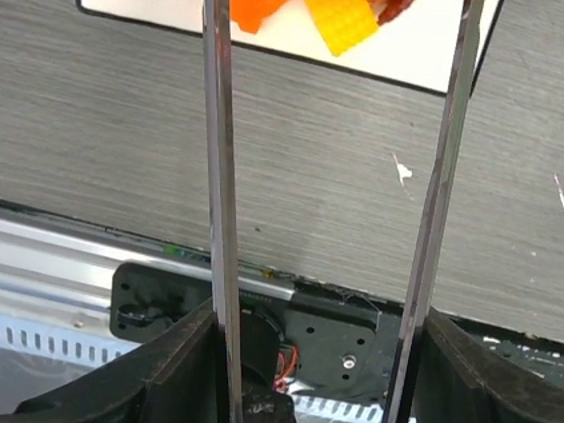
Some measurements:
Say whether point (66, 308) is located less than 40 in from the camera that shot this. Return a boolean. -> true
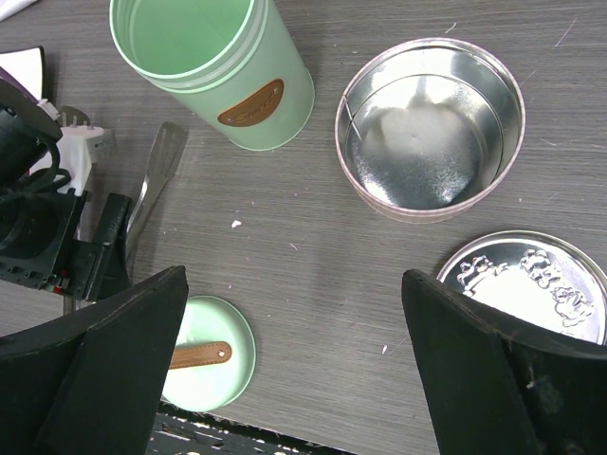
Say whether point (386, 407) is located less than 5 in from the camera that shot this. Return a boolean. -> false
